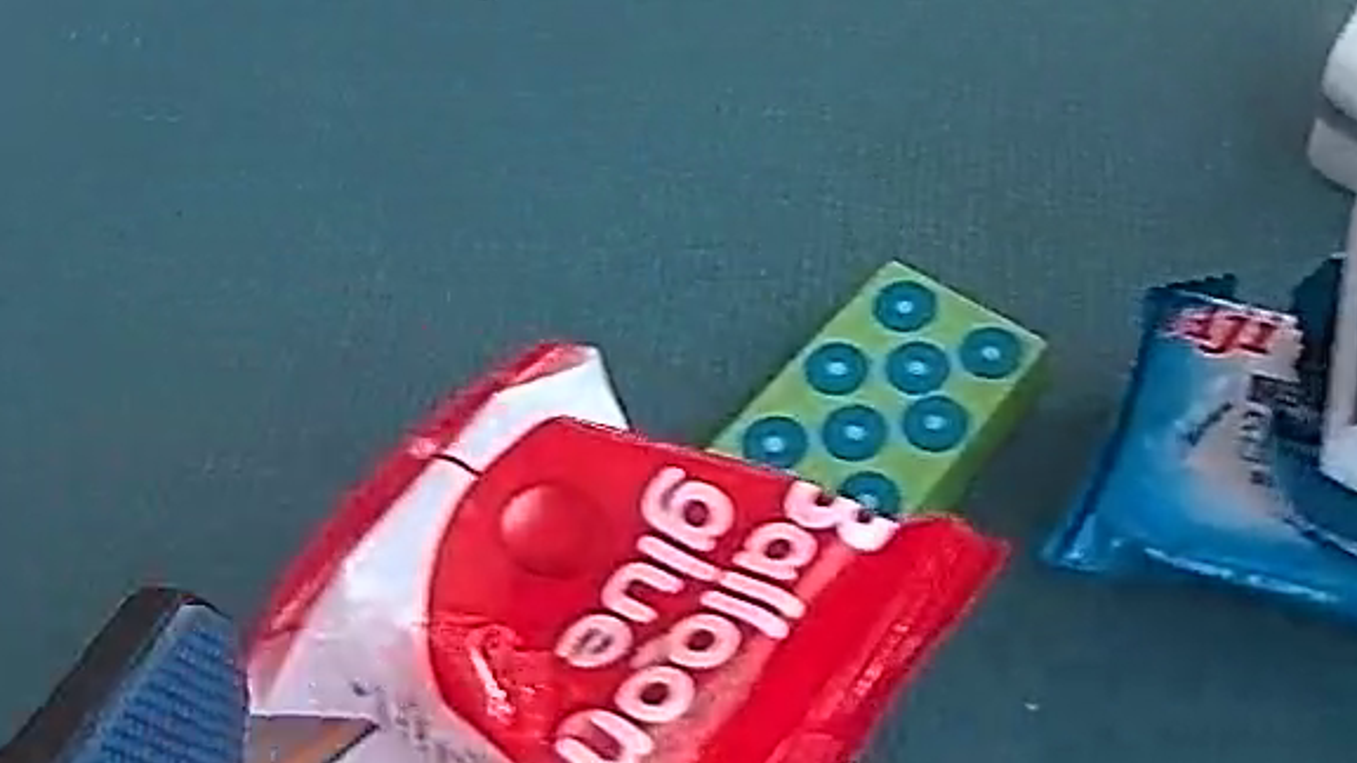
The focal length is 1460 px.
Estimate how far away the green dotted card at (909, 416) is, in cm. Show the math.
Real span ≈ 3.1 cm
Endpoints: (811, 340), (977, 469)
Span in pixels = √((977 - 811)² + (469 - 340)²) = 210 px
Depth = focal length · real span / span in pixels = 1460 · 3.1 / 210 = 21.6 cm
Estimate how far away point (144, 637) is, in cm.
9.3
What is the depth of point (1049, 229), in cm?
24.9
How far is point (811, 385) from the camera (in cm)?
20.8
